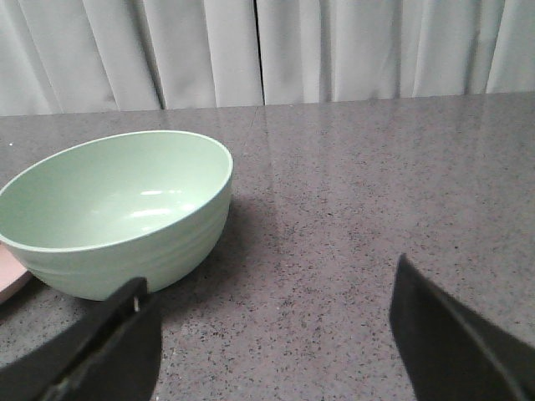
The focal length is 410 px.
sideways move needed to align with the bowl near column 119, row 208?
left 0.161 meters
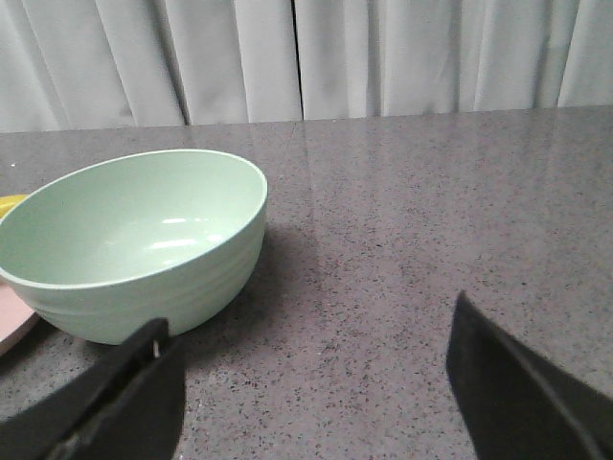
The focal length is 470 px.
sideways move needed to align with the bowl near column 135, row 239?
left 0.162 meters
